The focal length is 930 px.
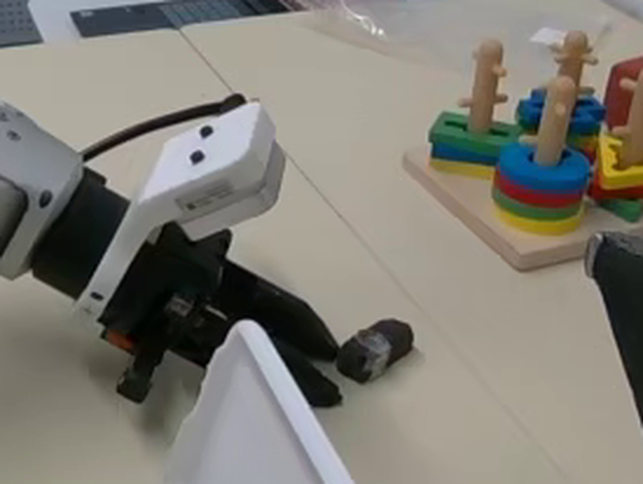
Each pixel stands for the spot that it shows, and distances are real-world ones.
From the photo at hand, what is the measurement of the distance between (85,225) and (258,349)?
11.7cm

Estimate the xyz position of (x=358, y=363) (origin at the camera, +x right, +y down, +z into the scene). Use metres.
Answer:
(0.015, 0.053, 0.413)

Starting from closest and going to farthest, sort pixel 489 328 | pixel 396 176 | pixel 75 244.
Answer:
pixel 75 244, pixel 489 328, pixel 396 176

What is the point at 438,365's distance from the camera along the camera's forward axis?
432 mm

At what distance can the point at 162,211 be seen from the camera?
33.4 centimetres

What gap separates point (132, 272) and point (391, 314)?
6.04 inches

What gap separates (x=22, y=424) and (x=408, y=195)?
0.911ft

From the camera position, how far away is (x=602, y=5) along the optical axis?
34.35 inches

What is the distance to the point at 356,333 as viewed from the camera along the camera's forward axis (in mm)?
446

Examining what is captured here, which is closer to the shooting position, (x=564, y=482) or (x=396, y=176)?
(x=564, y=482)

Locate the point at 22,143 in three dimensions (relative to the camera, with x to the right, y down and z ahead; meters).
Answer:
(-0.116, -0.038, 0.348)

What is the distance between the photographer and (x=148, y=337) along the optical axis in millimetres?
365

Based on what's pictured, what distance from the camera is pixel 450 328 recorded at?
1.501 ft

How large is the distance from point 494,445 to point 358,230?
16.4cm

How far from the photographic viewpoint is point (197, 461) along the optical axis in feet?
1.00

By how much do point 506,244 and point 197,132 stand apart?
0.22 m

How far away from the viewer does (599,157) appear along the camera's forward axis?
550mm

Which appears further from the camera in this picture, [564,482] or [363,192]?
[363,192]

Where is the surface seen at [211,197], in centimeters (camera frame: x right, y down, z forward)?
(-4.0, -1.6, 33.1)

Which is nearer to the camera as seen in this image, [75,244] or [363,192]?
[75,244]

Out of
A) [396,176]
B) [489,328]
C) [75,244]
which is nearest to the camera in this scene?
[75,244]

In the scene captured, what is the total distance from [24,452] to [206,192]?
0.13m

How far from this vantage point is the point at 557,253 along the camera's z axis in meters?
0.51
